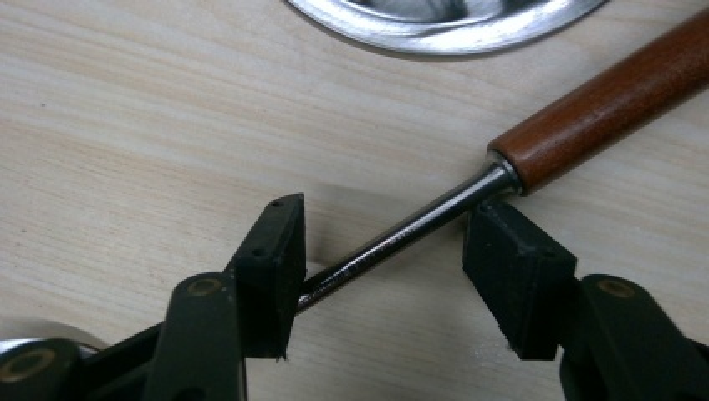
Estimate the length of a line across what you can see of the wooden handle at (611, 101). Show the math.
Actual span ~ 1.7 cm
Edges: (597, 77), (630, 131)
Apparent span = sqrt((630 - 597)**2 + (131 - 77)**2) = 63 px
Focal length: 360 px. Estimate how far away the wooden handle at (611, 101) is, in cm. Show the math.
Distance = focal length * actual span / apparent span = 360 * 1.7 / 63 = 9.7 cm
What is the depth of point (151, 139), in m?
0.120
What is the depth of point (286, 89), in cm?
11.6
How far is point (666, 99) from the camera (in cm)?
9.4
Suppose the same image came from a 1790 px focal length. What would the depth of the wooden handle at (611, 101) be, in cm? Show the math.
Distance = focal length * actual span / apparent span = 1790 * 1.7 / 63 = 48.3 cm
